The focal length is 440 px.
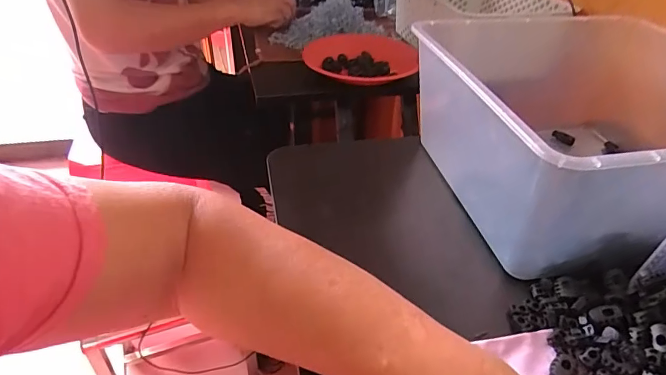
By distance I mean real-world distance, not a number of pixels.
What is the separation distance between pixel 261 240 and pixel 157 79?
0.761m

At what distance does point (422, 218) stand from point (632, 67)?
13.81 inches

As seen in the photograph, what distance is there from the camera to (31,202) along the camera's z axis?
206 millimetres

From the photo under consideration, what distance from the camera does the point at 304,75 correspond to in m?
0.794

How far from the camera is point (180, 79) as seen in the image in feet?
3.189

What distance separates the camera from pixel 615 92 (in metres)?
0.604

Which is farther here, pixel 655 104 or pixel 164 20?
pixel 164 20

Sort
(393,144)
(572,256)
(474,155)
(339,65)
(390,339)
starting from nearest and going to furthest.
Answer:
(390,339), (572,256), (474,155), (393,144), (339,65)

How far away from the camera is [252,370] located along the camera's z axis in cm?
110.9

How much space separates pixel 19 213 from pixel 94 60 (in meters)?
0.770

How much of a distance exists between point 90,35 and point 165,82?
0.172 meters

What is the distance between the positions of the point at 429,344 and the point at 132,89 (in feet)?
2.922

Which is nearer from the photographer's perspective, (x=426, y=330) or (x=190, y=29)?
(x=426, y=330)

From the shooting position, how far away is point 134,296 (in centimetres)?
25.1

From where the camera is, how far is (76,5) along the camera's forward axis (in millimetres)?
738

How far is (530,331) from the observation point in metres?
0.339

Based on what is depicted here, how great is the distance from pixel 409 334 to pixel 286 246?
0.294 feet

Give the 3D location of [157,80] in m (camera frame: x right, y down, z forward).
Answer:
(-0.365, -0.222, 0.913)

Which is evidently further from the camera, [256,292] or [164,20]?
[164,20]

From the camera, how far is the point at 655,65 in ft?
1.827

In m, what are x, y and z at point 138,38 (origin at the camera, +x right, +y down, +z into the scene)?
(-0.352, -0.269, 0.796)

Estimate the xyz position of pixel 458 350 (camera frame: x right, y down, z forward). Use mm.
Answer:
(66, 87, 233)

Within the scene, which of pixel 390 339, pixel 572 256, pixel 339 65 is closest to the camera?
pixel 390 339
